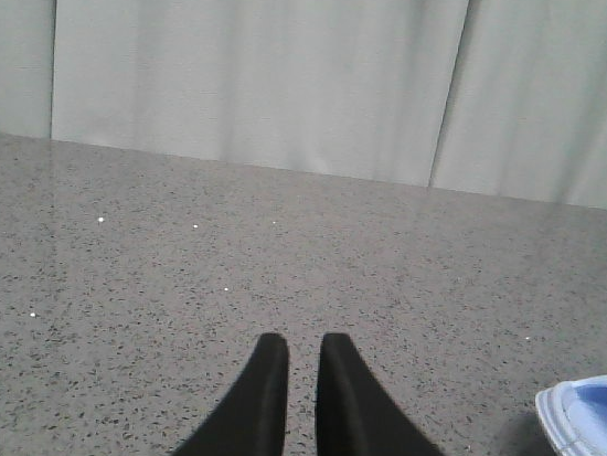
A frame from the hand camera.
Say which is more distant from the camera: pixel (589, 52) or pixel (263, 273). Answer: pixel (589, 52)
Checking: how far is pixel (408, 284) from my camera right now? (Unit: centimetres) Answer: 42.1
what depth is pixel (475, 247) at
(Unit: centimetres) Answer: 51.2
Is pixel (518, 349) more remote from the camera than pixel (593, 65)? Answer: No
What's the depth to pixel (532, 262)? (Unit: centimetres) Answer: 50.5
